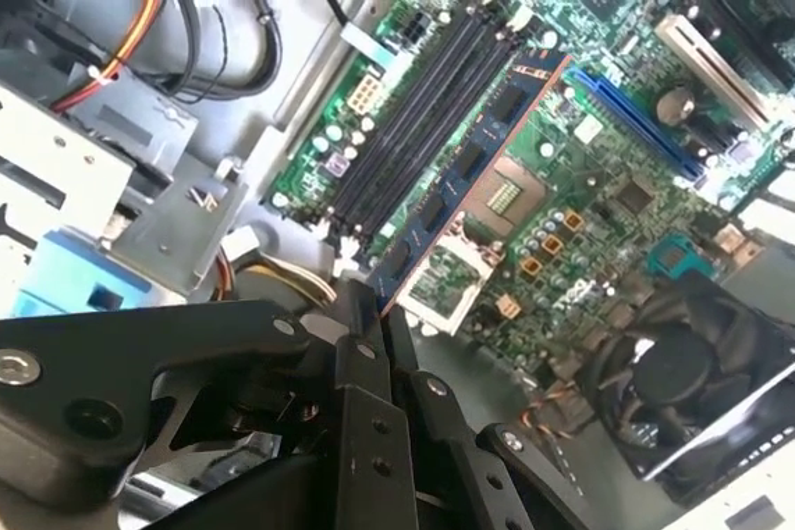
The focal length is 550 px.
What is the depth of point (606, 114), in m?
0.314
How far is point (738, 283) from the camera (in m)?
0.316
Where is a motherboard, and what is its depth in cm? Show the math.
Pixel: (531, 163)
Edges: (268, 194), (753, 194)
Size in the image = 753 - 268 = 485 px
Actual size: about 30.1 cm
Distance from the camera = focal length * actual size / size in the image = 550 * 30.1 / 485 = 34.1 cm
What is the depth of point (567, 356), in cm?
38.4
